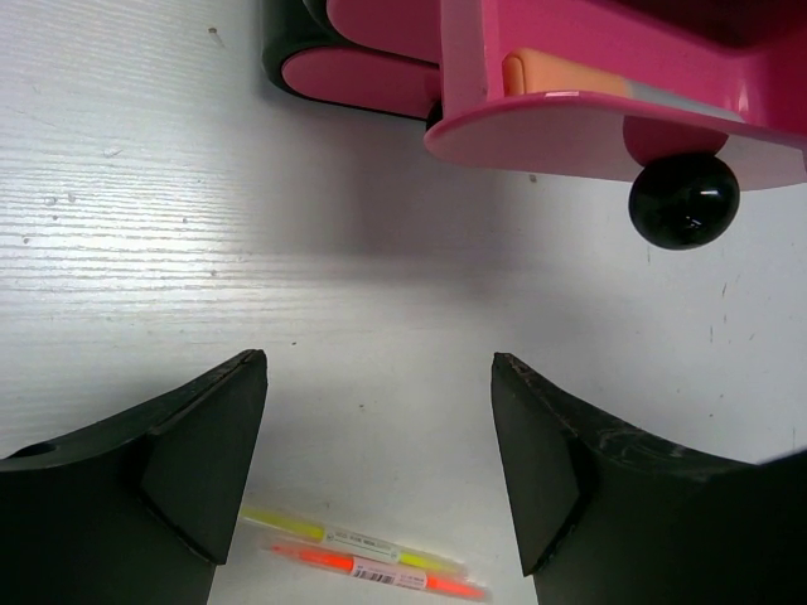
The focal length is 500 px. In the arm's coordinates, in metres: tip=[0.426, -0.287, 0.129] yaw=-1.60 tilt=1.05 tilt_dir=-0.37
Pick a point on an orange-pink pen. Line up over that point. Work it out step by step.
Orange-pink pen: at (378, 569)
Where the gripper would land: (271, 355)
Error right in the image ≈ 0.062 m
Error up in the image ≈ -0.117 m
Image right, in the arm's axes = (cos(yaw), sin(yaw)) = (cos(-1.60), sin(-1.60)) = (-0.029, -1.000)
Image up, in the arm's axes = (-sin(yaw), cos(yaw)) = (1.000, -0.029)
Move = error right × image right + error up × image up = 0.062 × (-0.029, -1.000) + (-0.117) × (1.000, -0.029) = (-0.119, -0.059) m
New position = tip + move = (0.426, -0.287) + (-0.119, -0.059) = (0.307, -0.346) m
Length of the move = √((-0.119)² + (-0.059)²) = 0.133 m
Lined up before the move (within 0.02 m)? 0.133 ≥ 0.02, so no
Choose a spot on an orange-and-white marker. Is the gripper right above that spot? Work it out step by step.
Orange-and-white marker: at (566, 76)
Where the gripper would land: (271, 355)
Error right in the image ≈ 0.036 m
Error up in the image ≈ 0.079 m
Image right, in the arm's axes = (cos(yaw), sin(yaw)) = (cos(-1.60), sin(-1.60)) = (-0.029, -1.000)
Image up, in the arm's axes = (-sin(yaw), cos(yaw)) = (1.000, -0.029)
Move = error right × image right + error up × image up = 0.036 × (-0.029, -1.000) + 0.079 × (1.000, -0.029) = (0.078, -0.038) m
New position = tip + move = (0.426, -0.287) + (0.078, -0.038) = (0.504, -0.325) m
Length of the move = √(0.078² + (-0.038)²) = 0.087 m
Lined up (within 0.02 m)? 0.087 ≥ 0.02, so no
